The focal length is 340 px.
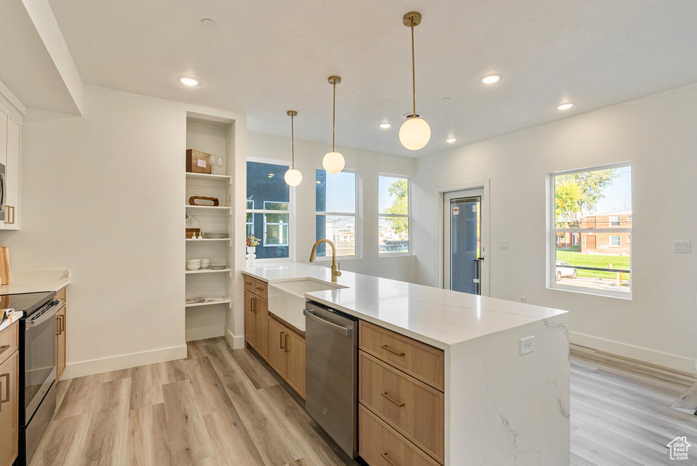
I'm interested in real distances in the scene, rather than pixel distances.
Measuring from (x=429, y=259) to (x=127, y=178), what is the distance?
4.52 m

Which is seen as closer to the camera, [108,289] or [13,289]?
[13,289]

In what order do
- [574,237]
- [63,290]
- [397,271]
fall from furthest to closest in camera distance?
[397,271]
[574,237]
[63,290]

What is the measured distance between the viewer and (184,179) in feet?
11.4

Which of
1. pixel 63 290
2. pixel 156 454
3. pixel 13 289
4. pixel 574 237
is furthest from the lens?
pixel 574 237

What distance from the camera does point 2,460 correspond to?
1.55 meters

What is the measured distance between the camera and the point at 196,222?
386cm

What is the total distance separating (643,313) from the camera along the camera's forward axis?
332cm

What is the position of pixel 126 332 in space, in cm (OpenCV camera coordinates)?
(-212, 95, 321)

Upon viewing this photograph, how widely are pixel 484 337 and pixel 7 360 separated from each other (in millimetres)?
2242

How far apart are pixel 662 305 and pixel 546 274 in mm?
1095

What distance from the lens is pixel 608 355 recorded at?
3.47m

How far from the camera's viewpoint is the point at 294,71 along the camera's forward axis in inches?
111

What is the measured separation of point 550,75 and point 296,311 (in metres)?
2.88

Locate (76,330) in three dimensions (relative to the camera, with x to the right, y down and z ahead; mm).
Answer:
(-2430, 867, 2994)

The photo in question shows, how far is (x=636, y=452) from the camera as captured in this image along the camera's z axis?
194cm

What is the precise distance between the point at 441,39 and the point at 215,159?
2.69m

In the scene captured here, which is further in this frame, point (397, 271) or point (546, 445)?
point (397, 271)

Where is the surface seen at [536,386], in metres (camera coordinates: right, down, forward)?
(0.86, 0.70, 1.54)

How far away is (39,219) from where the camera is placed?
112 inches

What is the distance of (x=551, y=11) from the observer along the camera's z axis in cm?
203

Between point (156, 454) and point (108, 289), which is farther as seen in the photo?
point (108, 289)

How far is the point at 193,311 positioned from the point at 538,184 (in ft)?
14.8
